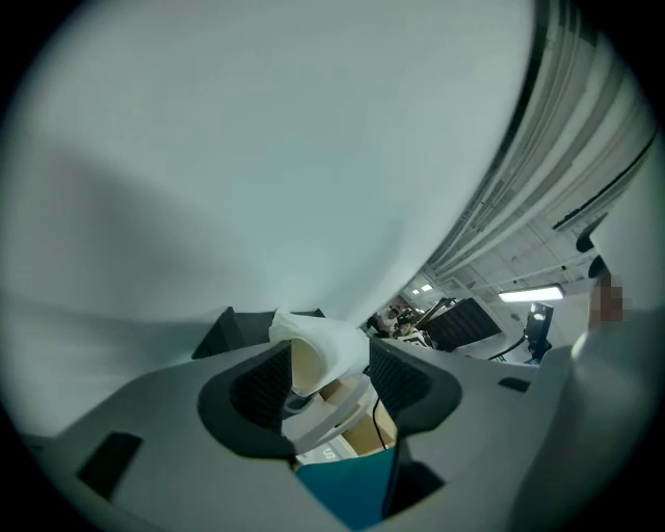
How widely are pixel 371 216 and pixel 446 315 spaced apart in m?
4.678

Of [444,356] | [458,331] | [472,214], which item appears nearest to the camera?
[444,356]

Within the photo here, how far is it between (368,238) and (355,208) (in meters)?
0.067

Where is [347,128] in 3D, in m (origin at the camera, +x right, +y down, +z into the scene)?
(0.008, -0.073, 0.067)

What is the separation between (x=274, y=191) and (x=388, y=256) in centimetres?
29.2

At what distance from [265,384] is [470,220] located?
2121mm

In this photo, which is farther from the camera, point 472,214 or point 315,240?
point 472,214

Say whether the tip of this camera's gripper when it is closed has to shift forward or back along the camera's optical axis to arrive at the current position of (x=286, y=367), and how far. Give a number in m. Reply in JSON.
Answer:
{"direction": "back", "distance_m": 0.032}

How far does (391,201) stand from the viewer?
157 millimetres

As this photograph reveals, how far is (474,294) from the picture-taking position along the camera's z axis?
9.186 feet

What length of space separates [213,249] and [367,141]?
108 millimetres

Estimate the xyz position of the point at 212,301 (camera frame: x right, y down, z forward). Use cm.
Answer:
(-8.1, 2.4, 8.9)

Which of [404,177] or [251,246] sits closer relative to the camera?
[251,246]

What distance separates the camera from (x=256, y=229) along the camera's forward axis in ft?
0.257

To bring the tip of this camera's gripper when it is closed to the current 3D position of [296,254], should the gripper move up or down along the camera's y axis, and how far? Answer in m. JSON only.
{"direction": "up", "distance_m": 0.063}

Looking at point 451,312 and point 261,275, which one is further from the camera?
point 451,312

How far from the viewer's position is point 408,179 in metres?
0.148

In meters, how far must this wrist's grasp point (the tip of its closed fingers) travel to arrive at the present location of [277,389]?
0.057

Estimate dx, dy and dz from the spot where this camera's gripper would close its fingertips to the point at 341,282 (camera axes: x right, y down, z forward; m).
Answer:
(0.005, -0.029, 0.127)

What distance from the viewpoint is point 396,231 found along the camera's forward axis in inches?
9.48

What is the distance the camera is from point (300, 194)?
82 millimetres

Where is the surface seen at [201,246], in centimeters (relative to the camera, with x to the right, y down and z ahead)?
(-6.3, -0.9, 6.2)

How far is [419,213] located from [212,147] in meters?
0.302

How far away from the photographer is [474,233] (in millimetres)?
1590

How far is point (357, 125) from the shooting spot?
2.71 inches

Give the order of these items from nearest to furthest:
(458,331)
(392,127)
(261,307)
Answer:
(392,127) → (261,307) → (458,331)

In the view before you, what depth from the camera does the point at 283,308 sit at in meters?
0.169
